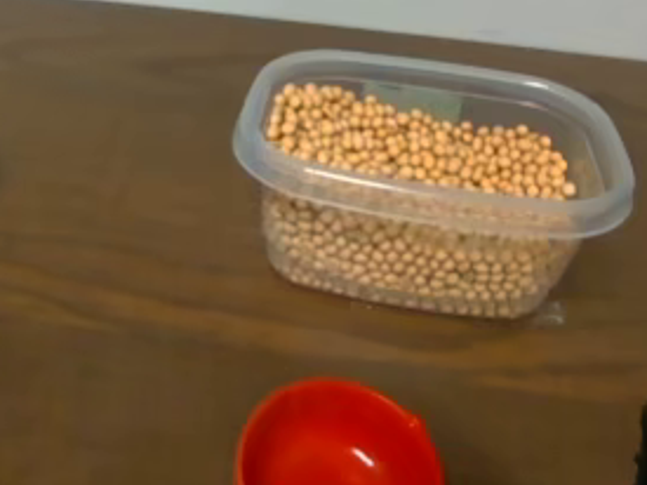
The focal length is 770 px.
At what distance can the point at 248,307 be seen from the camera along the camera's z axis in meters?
0.331

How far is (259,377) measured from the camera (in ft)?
0.989

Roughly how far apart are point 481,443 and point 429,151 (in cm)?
13.7

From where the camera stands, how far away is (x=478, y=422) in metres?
0.298

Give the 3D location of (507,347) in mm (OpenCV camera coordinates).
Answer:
(76, 44, 333)

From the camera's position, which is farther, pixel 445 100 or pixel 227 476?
pixel 445 100

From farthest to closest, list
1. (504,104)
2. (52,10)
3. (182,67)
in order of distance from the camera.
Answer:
(52,10) → (182,67) → (504,104)

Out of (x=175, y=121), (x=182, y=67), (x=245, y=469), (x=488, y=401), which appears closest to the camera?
(x=245, y=469)

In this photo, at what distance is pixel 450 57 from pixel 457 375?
320mm

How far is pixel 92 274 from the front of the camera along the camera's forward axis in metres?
0.335

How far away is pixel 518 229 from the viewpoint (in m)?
0.290

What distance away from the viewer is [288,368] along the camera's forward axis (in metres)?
0.307

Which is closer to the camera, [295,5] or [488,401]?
[488,401]

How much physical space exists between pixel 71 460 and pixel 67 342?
57 millimetres

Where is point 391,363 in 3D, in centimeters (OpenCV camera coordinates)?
(2.7, 4.9, 31.7)

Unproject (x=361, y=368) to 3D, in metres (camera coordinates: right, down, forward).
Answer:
(0.014, 0.050, 0.312)

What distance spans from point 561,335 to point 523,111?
0.106 meters

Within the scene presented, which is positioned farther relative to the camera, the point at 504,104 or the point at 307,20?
the point at 307,20

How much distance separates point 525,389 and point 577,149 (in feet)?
0.367

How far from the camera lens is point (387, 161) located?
35.2cm

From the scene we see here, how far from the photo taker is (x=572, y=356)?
33.3cm

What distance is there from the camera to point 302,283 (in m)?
0.345

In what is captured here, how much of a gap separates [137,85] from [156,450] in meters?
0.280
